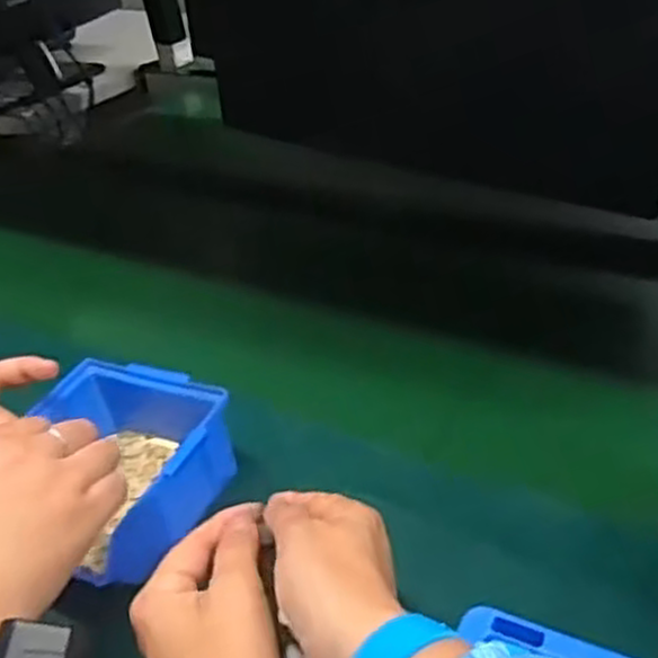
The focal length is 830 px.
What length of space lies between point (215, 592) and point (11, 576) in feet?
0.313

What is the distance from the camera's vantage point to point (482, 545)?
0.483 m

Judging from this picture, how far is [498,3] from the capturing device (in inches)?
26.35

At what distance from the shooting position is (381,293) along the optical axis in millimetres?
704

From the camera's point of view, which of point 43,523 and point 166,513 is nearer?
point 43,523

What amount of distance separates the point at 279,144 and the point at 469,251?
326mm

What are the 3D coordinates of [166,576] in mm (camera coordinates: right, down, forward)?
(-74, 113, 395)

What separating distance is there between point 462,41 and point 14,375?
17.66 inches

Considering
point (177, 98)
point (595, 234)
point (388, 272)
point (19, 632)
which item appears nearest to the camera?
point (19, 632)

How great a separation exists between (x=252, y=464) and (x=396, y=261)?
23.5 cm

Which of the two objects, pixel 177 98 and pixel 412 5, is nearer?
pixel 412 5

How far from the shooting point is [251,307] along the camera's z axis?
0.728m

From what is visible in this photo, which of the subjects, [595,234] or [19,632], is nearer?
[19,632]

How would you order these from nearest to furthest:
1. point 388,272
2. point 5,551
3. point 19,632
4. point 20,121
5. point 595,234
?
point 19,632
point 5,551
point 595,234
point 388,272
point 20,121

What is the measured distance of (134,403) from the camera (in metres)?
0.577

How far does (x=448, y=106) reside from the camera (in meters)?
0.729

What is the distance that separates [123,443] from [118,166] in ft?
1.819

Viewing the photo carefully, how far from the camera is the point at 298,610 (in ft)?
1.137

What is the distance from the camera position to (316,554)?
0.358 m

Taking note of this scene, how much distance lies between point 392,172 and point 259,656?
532mm

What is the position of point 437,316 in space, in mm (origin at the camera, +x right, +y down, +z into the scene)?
(88, -11, 661)

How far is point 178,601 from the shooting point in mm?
385

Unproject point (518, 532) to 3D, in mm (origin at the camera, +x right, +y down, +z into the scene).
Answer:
(111, 118, 485)
